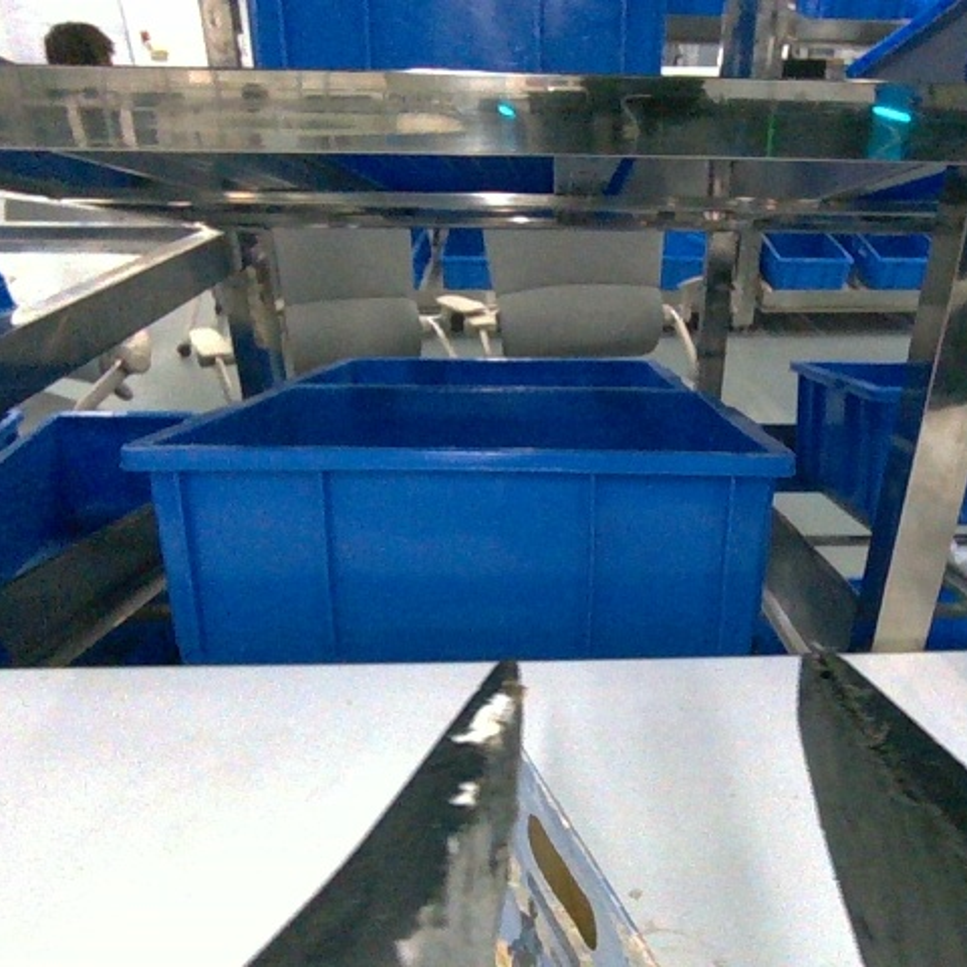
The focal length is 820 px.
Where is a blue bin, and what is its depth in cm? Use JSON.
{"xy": [343, 522], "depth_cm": 56.8}
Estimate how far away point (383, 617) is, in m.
0.59
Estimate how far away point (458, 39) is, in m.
0.65
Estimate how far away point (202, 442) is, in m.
0.64
